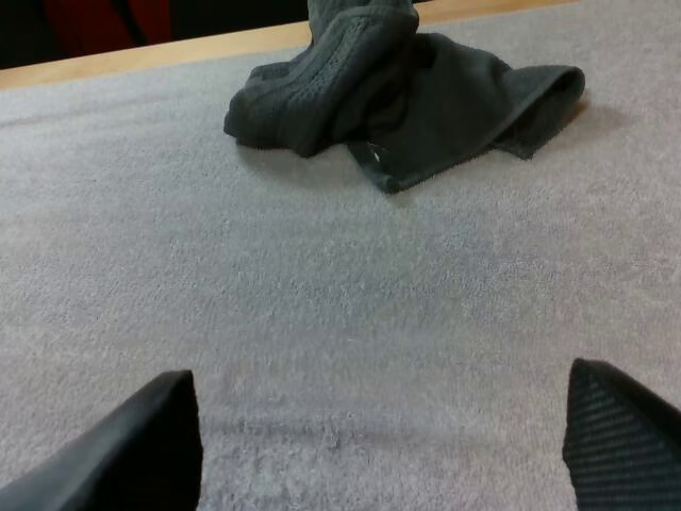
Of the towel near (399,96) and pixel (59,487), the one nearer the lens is pixel (59,487).
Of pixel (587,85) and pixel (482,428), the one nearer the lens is pixel (482,428).
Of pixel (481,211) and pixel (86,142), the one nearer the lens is pixel (481,211).
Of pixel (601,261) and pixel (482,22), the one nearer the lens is pixel (601,261).
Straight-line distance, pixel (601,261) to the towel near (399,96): 22.4 cm.
